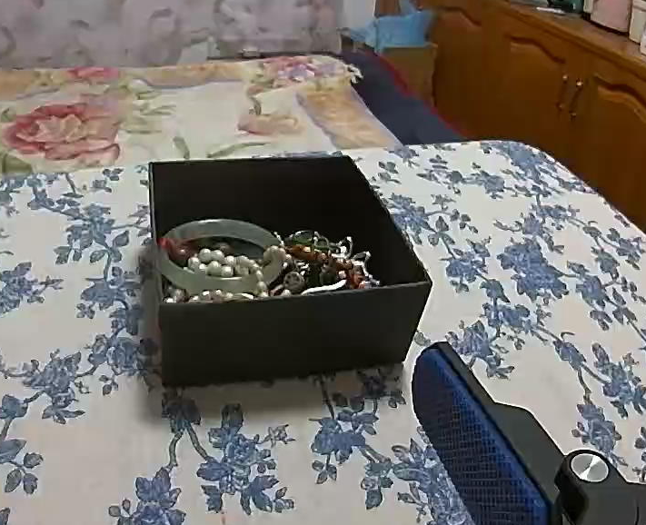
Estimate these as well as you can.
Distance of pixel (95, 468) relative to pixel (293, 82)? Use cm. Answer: Roughly 130.1 centimeters.
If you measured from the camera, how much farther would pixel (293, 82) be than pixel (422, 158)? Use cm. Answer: Roughly 89.3 centimeters.
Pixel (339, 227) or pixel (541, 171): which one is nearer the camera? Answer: Pixel (339, 227).
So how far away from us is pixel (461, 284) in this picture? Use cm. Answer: Roughly 36.1 centimeters.
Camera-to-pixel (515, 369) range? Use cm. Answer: Roughly 30.7 centimeters.
